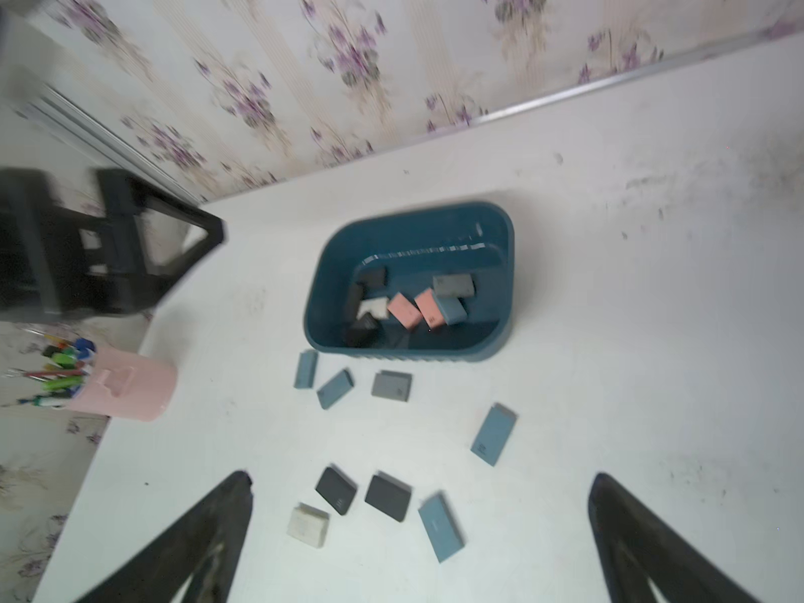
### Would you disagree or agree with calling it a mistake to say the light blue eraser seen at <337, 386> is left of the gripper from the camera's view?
Disagree.

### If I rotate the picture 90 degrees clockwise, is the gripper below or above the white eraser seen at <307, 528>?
Below.

